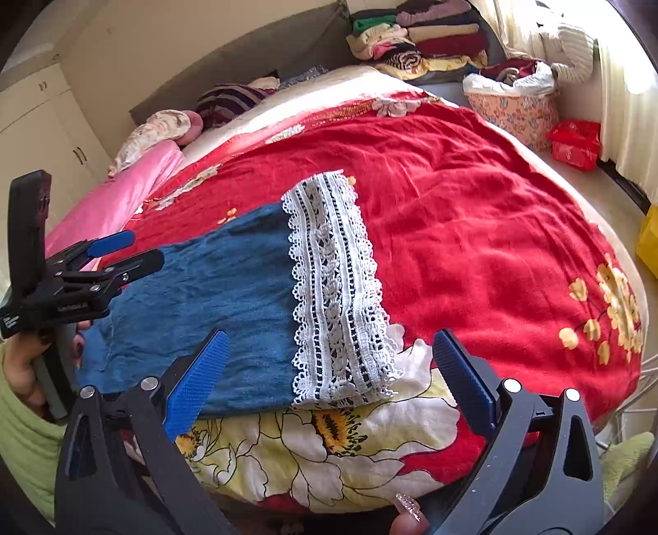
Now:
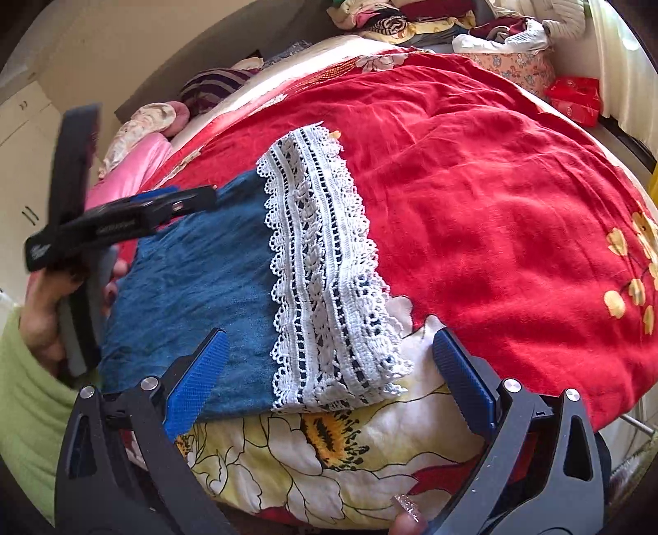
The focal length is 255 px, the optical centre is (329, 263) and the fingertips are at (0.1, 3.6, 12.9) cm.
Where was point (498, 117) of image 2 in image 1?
[492, 177]
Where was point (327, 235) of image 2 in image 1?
[344, 272]
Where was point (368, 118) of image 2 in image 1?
[381, 168]
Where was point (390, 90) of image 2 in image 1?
[401, 141]
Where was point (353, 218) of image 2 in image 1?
[364, 261]
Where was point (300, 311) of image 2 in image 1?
[318, 330]
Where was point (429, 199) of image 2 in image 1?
[426, 249]
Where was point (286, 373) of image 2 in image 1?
[304, 377]
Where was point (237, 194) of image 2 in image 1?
[262, 224]
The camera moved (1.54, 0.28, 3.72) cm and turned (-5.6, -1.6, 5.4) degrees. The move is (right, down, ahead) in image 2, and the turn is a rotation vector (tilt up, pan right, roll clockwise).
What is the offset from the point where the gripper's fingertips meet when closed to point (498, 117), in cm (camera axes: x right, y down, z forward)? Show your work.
Same point in image 1: (492, 177)
Lens distortion: too large to triangulate
Estimated depth ~ 14.8 cm
Right of the camera ~ 13.8 cm
Down from the camera ~ -12.0 cm
Offset = (right, down, depth) - fingertips = (13.8, -12.0, 14.8) - (0.1, 3.6, 12.9) = (13.7, -15.6, 1.9) cm
Between the fingers? no
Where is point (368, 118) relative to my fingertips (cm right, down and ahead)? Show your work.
Same point in image 1: (381, 168)
Lens distortion: too large to triangulate
Estimated depth ~ 21.0 cm
Right of the camera ~ 3.7 cm
Down from the camera ~ -13.6 cm
Offset = (right, down, depth) - fingertips = (3.7, -13.6, 21.0) - (0.1, 3.6, 12.9) = (3.6, -17.2, 8.1) cm
Between the fingers? no
